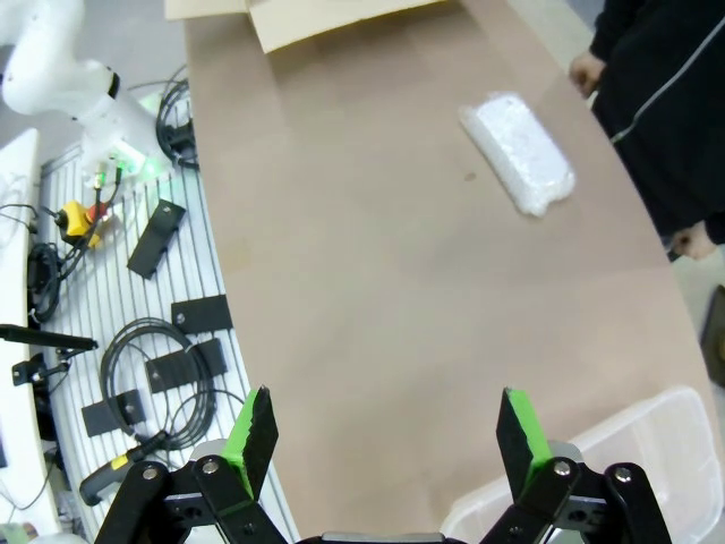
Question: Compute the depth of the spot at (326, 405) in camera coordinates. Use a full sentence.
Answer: The estimated depth of the spot at (326, 405) from the camera is 18.7 inches.

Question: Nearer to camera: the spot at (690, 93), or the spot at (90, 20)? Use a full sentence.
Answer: The nearer to the camera, of the spot at (690, 93) and the spot at (90, 20), is the spot at (690, 93).

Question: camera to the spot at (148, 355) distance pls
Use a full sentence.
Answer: From the viewpoint of this photo, the spot at (148, 355) is 25.9 inches away.

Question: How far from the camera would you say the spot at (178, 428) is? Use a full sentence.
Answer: In this image, the depth of the spot at (178, 428) is roughly 24.4 inches.

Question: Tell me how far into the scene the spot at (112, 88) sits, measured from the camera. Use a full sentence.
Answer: The picture puts the spot at (112, 88) at a depth of 22.9 inches.

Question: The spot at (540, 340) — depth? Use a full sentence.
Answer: Looking through the camera, the spot at (540, 340) is about 18.3 inches away.

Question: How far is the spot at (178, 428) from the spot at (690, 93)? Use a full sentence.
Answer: The segment joining the spot at (178, 428) and the spot at (690, 93) has a length of 37.0 inches.

